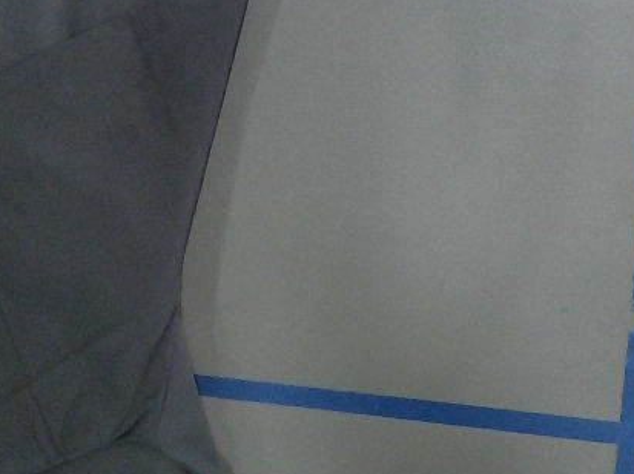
Query: What's the distance to the spot at pixel (272, 419) from the camera position (centimeters)? Format: JSON
Result: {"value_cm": 33.9}
Query: What depth would a depth sensor at the camera report for the spot at pixel (297, 65) (centimeters)? Format: JSON
Result: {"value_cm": 32.6}
Query: Is the gap between the camera and the spot at pixel (19, 309) smaller than 26cm? Format: JSON
Result: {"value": false}
Query: distance from camera to the spot at pixel (62, 109) (centimeters)? Format: JSON
Result: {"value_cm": 34.5}
Query: Please determine how far apart the spot at pixel (19, 309) and the spot at pixel (62, 109) are. (in centimeters) Format: JSON
Result: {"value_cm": 9.7}
Query: What is the depth value of the spot at pixel (390, 279) (centimeters)? Format: JSON
Result: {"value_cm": 32.5}
Query: What's the camera's distance to the spot at pixel (577, 57) (centimeters)? Format: JSON
Result: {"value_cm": 30.4}
